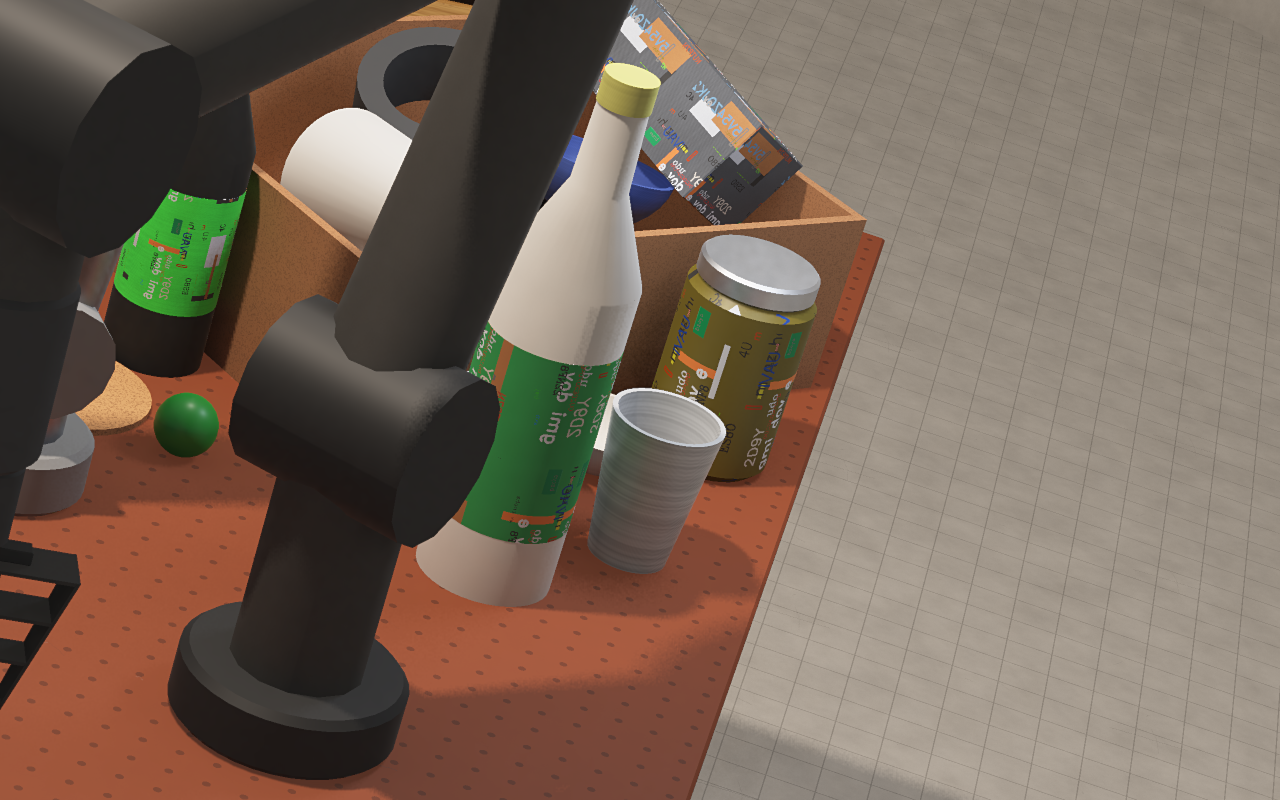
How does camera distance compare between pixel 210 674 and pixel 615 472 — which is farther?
pixel 615 472

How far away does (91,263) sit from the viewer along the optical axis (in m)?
2.059

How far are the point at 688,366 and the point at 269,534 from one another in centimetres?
46.9

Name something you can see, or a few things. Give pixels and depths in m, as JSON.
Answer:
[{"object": "bottle", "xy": [552, 362], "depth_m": 2.098}]

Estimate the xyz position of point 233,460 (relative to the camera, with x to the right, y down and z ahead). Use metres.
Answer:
(-0.226, 0.034, 2.227)

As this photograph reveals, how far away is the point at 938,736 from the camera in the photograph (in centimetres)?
351.8

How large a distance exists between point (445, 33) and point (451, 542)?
0.457 meters

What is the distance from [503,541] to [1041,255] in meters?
2.545

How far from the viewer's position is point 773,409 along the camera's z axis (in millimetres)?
2361

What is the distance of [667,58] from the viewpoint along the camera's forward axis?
249.5 cm

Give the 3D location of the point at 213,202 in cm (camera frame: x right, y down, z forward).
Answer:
(-24.0, -11.1, 224.7)

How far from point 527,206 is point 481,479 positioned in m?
0.277

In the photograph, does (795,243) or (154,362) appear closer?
(154,362)

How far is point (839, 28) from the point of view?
513.0 cm

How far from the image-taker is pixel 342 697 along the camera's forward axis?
1961mm

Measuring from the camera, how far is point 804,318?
2340mm

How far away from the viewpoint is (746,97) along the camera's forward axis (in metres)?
4.810

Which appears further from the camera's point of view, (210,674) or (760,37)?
(760,37)
